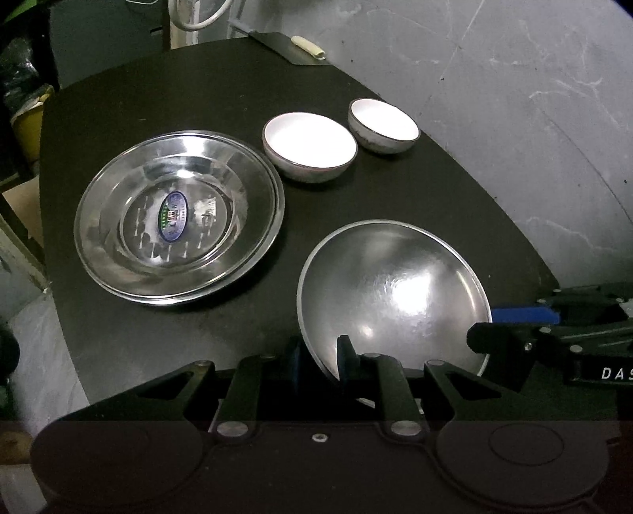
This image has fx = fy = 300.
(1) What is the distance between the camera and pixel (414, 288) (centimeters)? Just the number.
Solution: 19.5
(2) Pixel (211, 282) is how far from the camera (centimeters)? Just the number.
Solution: 17.5
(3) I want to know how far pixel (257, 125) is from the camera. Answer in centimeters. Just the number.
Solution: 30.5
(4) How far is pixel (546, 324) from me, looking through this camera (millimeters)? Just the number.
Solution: 132
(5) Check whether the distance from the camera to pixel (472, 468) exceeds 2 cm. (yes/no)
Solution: Yes.
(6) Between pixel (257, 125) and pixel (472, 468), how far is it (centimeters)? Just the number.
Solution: 35.0
